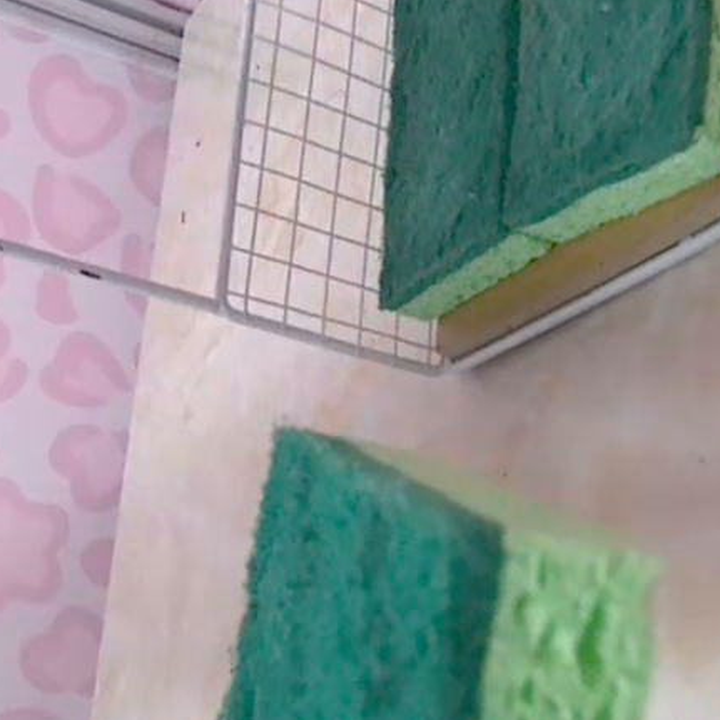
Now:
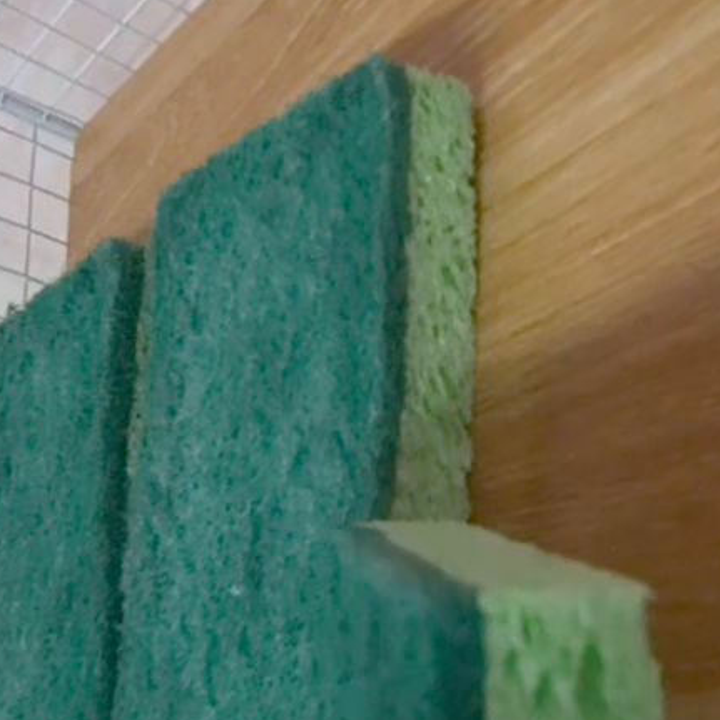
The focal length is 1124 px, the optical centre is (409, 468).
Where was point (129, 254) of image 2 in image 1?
out of view
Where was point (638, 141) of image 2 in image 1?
out of view
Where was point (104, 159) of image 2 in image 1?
out of view
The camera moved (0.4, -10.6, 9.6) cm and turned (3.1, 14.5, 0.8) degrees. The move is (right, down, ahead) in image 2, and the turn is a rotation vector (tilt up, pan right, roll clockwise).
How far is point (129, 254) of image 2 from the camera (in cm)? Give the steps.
Match in image 1: out of view, so can't triangulate
Depth ≈ 23.6 cm
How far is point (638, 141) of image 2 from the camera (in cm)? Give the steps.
Match in image 1: out of view, so can't triangulate
Depth ≈ 15.8 cm
